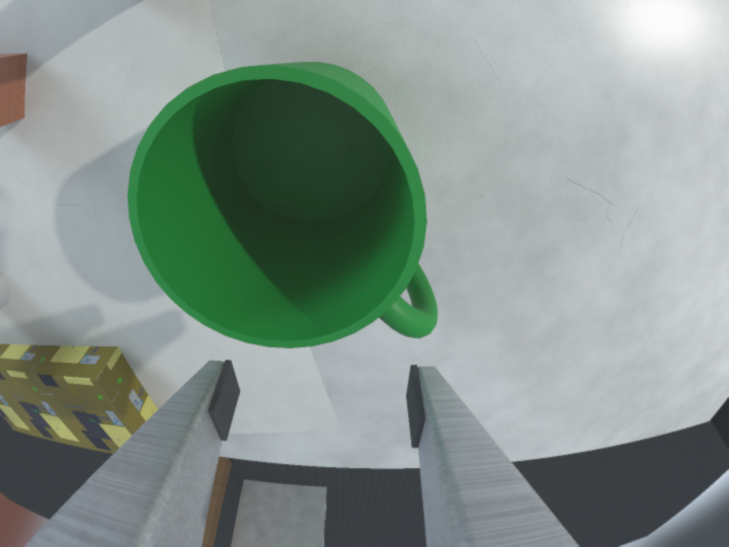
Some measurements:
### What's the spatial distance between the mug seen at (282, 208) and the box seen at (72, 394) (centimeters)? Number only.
21.9

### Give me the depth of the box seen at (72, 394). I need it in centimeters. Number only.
21.3

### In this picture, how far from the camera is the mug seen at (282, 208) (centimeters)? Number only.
17.5

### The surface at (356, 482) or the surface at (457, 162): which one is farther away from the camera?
surface at (356, 482)

